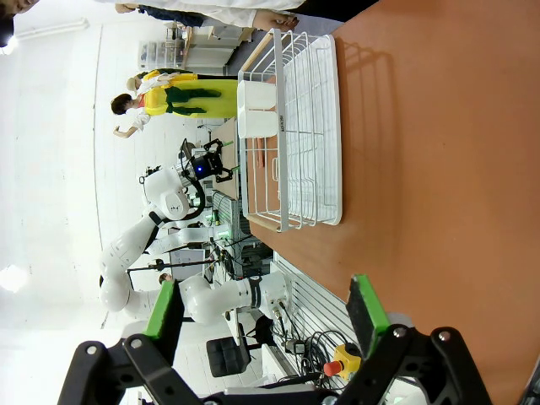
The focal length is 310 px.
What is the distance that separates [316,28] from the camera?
7.149 ft

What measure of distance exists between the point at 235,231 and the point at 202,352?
2.215 metres

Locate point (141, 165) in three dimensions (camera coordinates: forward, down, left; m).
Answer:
(3.963, -0.593, 1.795)

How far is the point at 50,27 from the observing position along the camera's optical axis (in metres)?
3.161

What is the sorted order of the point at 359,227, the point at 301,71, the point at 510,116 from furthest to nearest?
the point at 301,71 → the point at 359,227 → the point at 510,116

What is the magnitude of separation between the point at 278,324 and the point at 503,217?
1.069 meters

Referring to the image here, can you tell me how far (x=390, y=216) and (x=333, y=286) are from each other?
0.278m

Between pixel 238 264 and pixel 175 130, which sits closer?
pixel 238 264

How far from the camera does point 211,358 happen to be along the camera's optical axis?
3020 millimetres

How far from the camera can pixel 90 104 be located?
360.3cm

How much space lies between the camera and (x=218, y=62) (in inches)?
159.68

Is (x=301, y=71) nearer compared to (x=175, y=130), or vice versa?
(x=301, y=71)

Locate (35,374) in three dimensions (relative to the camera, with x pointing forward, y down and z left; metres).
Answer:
(2.708, 2.186, 3.107)

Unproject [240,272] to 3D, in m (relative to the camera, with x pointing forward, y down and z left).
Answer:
(2.199, 0.472, 0.217)

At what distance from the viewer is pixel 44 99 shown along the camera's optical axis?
333.0 cm

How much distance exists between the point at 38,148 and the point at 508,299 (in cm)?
485.7

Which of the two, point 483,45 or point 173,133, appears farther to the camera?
point 173,133

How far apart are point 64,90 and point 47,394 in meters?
4.067

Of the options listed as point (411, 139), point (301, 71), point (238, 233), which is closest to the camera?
point (411, 139)

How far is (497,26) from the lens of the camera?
0.816ft

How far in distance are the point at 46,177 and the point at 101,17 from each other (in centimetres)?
250.5

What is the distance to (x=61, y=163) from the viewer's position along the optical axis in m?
3.557

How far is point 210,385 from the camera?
3.089 metres
